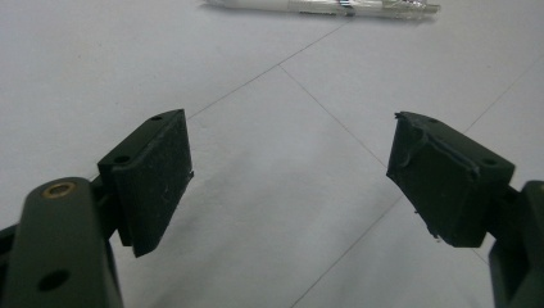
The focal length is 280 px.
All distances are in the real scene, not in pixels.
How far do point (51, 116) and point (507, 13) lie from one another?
279 millimetres

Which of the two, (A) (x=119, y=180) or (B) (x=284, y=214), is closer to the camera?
(A) (x=119, y=180)

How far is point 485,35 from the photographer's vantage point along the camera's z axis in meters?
0.175

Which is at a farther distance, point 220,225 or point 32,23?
point 32,23

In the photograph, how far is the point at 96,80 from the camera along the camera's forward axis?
0.144 metres

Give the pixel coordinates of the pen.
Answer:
[321, 5]

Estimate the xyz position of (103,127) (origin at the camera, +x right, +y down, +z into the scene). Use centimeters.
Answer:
(-8.1, -1.3, 13.2)

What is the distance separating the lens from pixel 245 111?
141 mm

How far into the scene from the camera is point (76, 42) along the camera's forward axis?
153mm

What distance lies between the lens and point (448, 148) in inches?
2.96

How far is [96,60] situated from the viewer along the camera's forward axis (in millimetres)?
149

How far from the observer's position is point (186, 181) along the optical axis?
10.3 cm

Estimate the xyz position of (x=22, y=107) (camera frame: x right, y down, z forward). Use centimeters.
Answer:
(-12.1, -2.3, 13.4)

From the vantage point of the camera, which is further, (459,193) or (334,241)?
(334,241)

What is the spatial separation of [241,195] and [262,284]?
3.6 centimetres

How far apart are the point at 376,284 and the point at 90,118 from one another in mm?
148

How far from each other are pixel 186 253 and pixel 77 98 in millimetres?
97

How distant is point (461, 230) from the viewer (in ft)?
0.239
